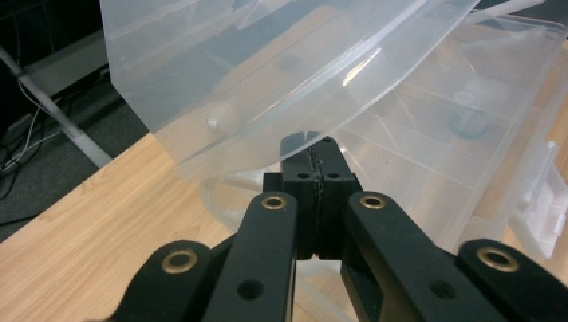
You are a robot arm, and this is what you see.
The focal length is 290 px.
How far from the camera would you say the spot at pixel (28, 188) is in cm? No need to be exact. 131
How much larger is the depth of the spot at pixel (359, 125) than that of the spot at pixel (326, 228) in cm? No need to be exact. 29
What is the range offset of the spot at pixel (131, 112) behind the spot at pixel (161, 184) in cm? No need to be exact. 123
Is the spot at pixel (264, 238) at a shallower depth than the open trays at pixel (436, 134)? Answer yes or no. Yes.
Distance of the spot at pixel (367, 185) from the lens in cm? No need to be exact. 32
